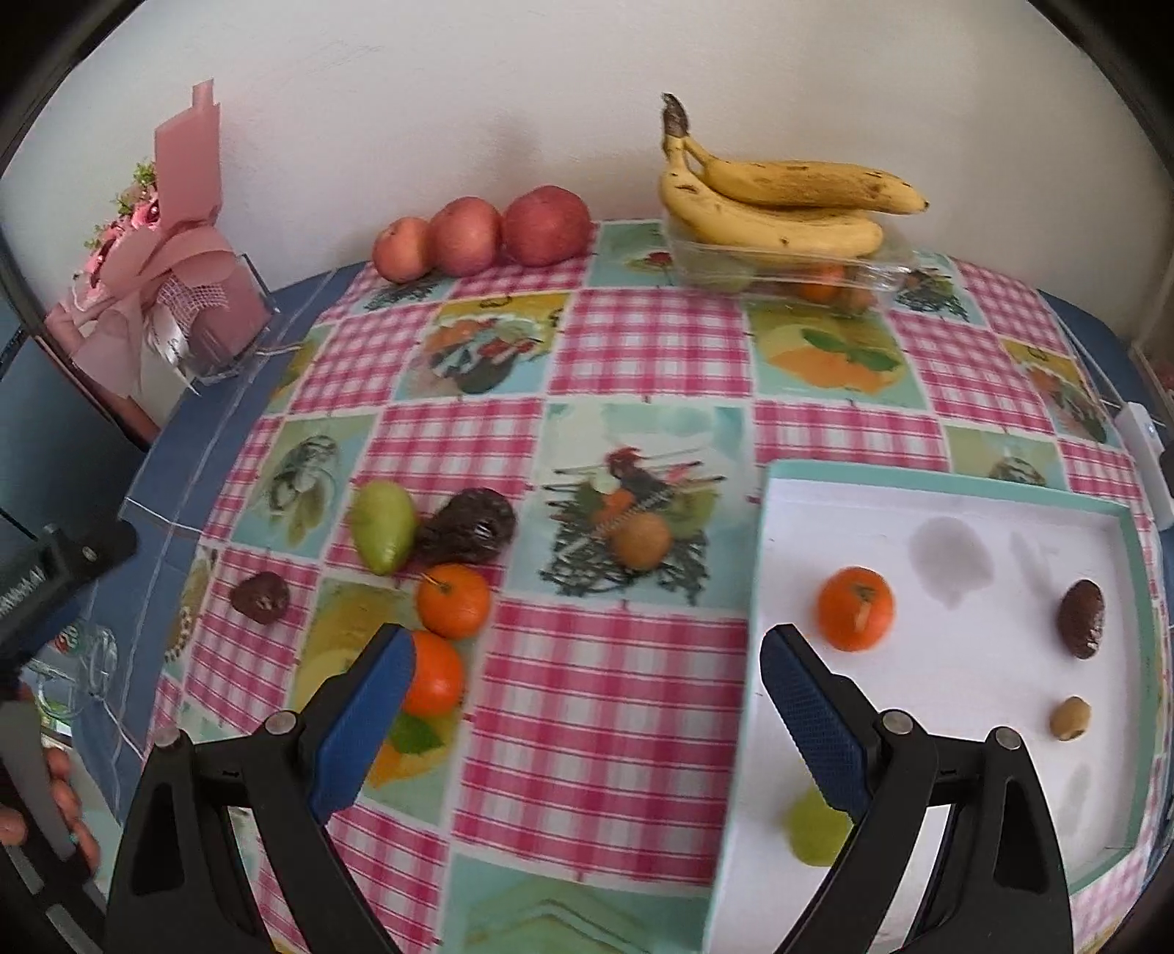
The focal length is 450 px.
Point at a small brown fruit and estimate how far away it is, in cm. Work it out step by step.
Position in the image: (642, 541)
Edges: (622, 564), (661, 517)
Apparent size = √((661 − 622)² + (564 − 517)²) = 61 px
True size ≈ 2.8 cm
Distance from the camera = focal length × true size ÷ apparent size = 450 × 2.8 ÷ 61 = 20.7 cm
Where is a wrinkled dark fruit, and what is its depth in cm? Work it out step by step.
Position in the image: (475, 525)
Edges: (443, 508), (490, 560)
Apparent size = √((490 − 443)² + (560 − 508)²) = 70 px
True size ≈ 3.5 cm
Distance from the camera = focal length × true size ÷ apparent size = 450 × 3.5 ÷ 70 = 22.5 cm
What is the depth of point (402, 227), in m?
0.360
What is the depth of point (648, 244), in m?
0.357
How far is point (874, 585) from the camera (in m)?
0.154
